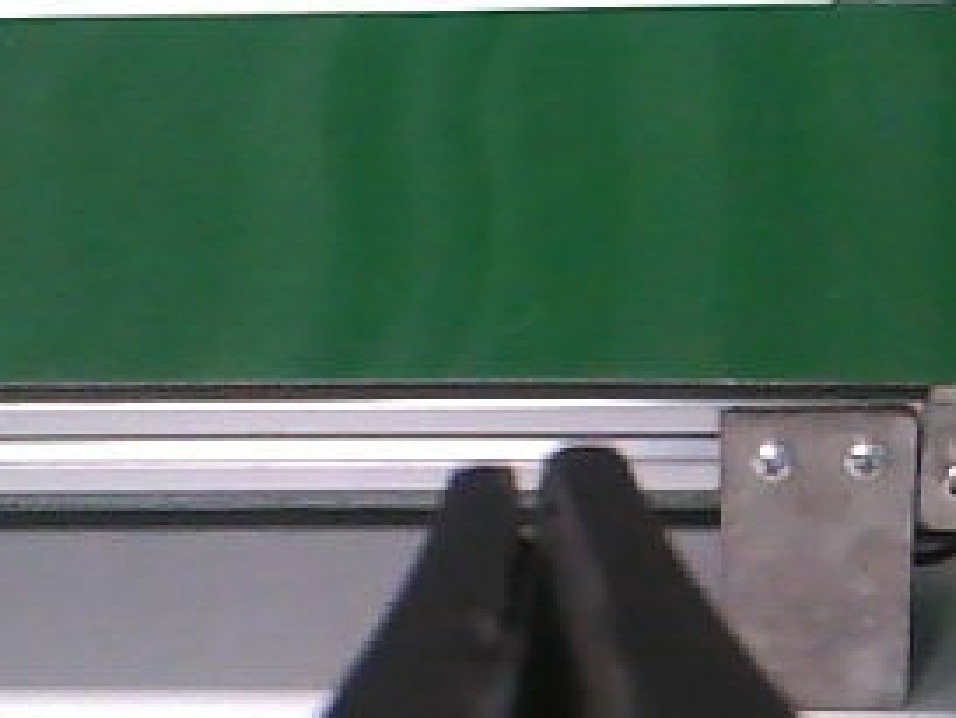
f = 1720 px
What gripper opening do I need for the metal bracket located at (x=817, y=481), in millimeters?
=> I'd put it at 33 mm.
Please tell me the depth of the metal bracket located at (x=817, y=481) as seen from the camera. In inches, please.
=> That's 11.7 in.
